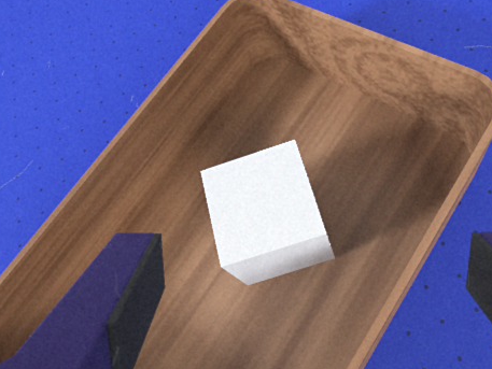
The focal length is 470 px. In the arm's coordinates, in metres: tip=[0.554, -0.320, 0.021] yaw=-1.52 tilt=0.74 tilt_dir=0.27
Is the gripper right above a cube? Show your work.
Cube: at (265, 214)
Spot straight below the gripper: (344, 314)
Gap right in the picture ≈ -0.025 m
Gap up in the picture ≈ 0.033 m
Picture right, in the arm's axes = (cos(yaw), sin(yaw)) = (cos(-1.52), sin(-1.52)) = (0.051, -0.999)
Picture up, in the arm's axes = (-sin(yaw), cos(yaw)) = (0.999, 0.051)
Move = gap right × picture right + gap up × picture up = -0.025 × (0.051, -0.999) + 0.033 × (0.999, 0.051) = (0.032, 0.027) m
Goal = tip + move = (0.554, -0.320) + (0.032, 0.027) = (0.586, -0.293) m
Length of the move = √(0.032² + 0.027²) = 0.042 m
Lined up (within 0.02 m)? 0.042 ≥ 0.02, so no
